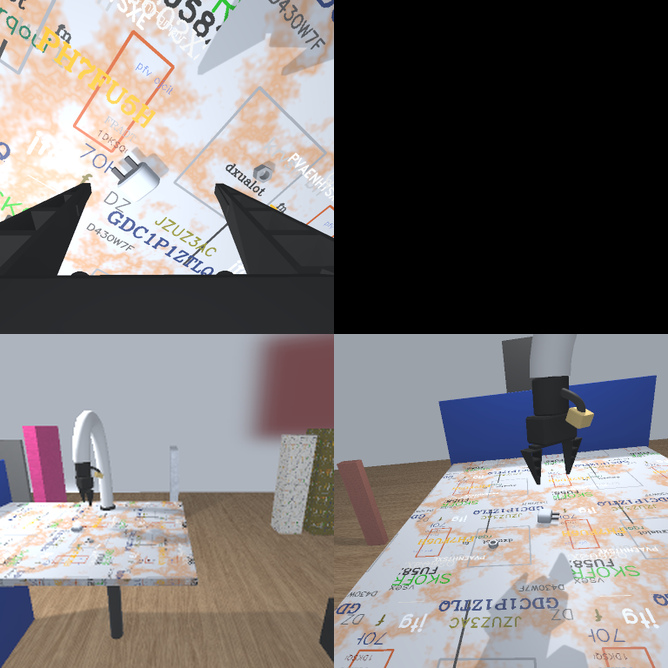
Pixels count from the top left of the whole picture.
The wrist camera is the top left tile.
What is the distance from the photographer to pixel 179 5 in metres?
0.200

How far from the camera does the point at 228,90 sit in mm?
234

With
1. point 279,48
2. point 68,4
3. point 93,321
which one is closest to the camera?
point 93,321

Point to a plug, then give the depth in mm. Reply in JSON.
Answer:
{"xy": [136, 180], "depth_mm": 241}

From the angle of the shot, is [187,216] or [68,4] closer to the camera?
[68,4]

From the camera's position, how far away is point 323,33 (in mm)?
219

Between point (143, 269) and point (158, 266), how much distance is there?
0.025 metres

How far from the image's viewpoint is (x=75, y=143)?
244 mm

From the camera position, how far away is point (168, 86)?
0.227m

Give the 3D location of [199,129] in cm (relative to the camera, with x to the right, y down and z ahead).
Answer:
(3.8, -4.4, 24.9)

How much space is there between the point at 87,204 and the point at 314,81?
1.015 ft

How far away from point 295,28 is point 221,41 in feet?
0.244

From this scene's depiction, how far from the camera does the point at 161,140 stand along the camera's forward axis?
9.85 inches

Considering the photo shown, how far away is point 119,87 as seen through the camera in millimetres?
224

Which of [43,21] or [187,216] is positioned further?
[187,216]

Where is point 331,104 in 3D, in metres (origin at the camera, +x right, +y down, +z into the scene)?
(0.190, -0.072, 0.248)

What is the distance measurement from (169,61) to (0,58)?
17.3 centimetres

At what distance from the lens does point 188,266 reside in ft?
1.094

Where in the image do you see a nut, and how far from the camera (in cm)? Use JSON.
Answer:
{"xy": [263, 177], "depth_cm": 27.4}
